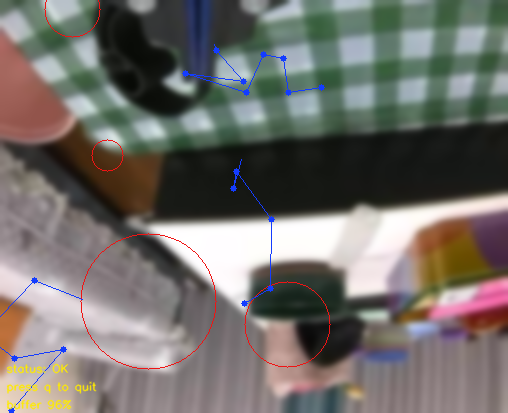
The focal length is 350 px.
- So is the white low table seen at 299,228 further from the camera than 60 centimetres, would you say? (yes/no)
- No
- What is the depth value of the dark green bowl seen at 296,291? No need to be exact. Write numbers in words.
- Forty-four centimetres
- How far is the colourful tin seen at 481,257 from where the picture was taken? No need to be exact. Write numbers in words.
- Thirty-one centimetres
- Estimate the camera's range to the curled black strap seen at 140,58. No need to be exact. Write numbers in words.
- Twelve centimetres
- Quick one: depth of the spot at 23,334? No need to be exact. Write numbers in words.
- One hundred thirty-nine centimetres
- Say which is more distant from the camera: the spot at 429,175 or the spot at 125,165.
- The spot at 125,165
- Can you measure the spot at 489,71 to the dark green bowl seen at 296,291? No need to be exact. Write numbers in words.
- Thirty-four centimetres
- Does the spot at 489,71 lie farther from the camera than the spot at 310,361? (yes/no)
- No
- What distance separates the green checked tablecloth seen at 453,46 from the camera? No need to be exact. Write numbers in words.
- Twenty-six centimetres
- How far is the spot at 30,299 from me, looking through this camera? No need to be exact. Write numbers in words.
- One hundred seven centimetres
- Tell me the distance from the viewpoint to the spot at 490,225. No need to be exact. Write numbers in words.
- Thirty-two centimetres
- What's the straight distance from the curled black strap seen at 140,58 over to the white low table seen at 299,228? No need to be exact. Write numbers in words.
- Twenty-seven centimetres
